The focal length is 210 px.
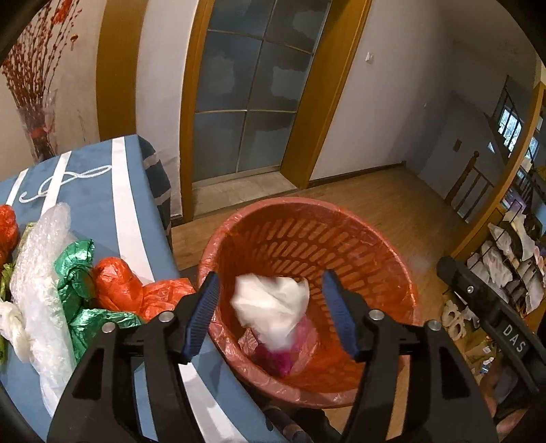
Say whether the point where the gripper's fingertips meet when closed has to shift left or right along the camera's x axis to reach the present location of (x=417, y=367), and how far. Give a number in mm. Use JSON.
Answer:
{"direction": "right", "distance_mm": 55}

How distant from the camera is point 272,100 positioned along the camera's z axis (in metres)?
1.308

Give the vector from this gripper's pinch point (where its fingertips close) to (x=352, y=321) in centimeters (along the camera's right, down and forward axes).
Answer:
(3.2, 0.5, -5.8)

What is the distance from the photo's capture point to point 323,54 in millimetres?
1104

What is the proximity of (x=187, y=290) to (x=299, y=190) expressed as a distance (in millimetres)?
1656

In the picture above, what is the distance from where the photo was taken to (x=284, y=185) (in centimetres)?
173.9

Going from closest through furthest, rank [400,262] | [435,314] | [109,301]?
[109,301] → [400,262] → [435,314]

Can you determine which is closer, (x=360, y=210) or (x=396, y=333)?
(x=396, y=333)

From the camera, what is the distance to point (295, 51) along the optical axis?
108.7 centimetres

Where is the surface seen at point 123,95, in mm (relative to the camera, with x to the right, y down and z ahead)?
(-547, -464, 521)

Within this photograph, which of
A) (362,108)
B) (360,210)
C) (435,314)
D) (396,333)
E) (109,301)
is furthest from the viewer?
(360,210)

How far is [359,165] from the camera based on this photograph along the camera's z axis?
2140 mm

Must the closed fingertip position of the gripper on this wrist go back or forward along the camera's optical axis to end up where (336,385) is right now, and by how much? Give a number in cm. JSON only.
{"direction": "forward", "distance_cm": 2.9}

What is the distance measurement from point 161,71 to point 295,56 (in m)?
0.984

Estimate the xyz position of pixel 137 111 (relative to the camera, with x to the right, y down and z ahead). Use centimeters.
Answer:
(-53.4, -43.2, 61.9)

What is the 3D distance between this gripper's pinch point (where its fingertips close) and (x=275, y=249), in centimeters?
23.2

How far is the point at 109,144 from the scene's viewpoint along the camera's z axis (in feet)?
1.013

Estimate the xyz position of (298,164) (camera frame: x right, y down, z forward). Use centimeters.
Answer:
(21.2, -46.7, 166.2)

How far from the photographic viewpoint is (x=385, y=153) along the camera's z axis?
7.867 ft

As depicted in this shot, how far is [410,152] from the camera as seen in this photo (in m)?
3.030

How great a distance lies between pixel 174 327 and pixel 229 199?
141.5 centimetres

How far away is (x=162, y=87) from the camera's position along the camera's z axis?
2.016 feet

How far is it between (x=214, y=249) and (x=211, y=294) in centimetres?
11.8

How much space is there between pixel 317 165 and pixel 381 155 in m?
1.281

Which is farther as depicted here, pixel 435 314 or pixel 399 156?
pixel 399 156

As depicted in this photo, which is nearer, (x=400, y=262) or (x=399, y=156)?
(x=400, y=262)

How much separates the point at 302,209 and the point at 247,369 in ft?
0.774
